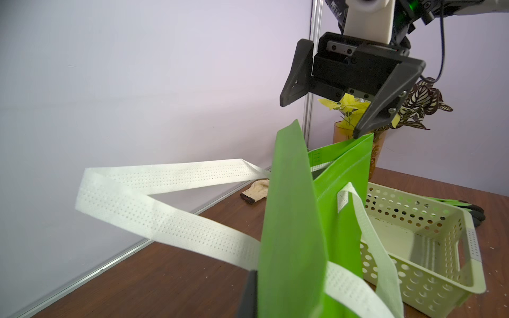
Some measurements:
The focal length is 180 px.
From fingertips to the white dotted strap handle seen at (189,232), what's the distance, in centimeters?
4.4

